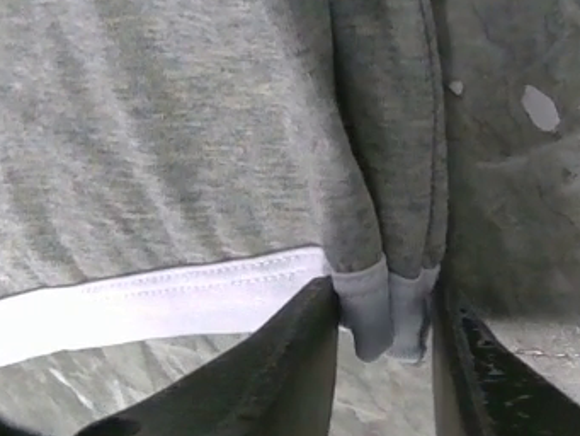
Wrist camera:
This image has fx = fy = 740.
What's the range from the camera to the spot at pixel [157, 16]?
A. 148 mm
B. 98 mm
A
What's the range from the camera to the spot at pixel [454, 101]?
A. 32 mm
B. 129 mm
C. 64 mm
B
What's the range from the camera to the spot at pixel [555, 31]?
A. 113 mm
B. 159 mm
A
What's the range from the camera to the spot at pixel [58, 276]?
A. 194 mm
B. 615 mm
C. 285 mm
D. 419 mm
A
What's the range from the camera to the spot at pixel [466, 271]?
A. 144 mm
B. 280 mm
A
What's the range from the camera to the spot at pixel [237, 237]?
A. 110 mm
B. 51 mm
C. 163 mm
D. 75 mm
C
